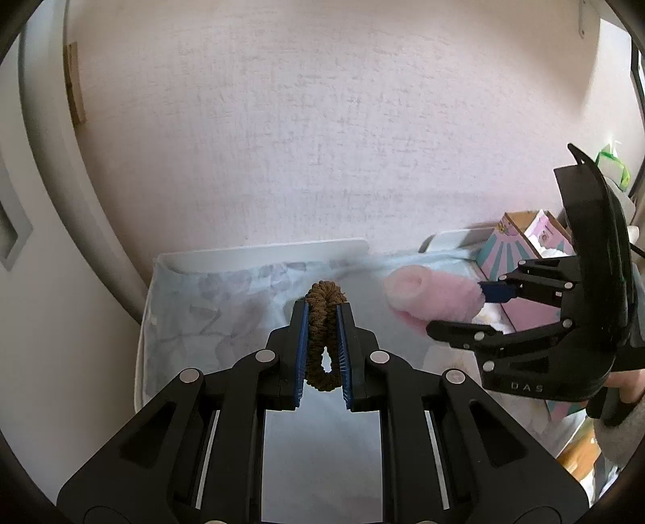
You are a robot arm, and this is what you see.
Query: Can you see the cardboard box?
Result: yes
Query: Is pixel (221, 343) more than 50 cm from where the picture was taken?
Result: no
Query: Where in the image do you see a wall, and how far from the camera (in centimetres)?
Result: (323, 121), 19.9 cm
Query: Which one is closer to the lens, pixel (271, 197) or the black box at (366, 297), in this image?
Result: I don't see any black box in this image.
Query: Between pixel (209, 101) and pixel (313, 139), what's the distance?
Result: roughly 10.3 cm
Query: Do you see a cloth-covered counter anywhere?
Result: yes
Query: Can the camera see the table right now?
Result: yes
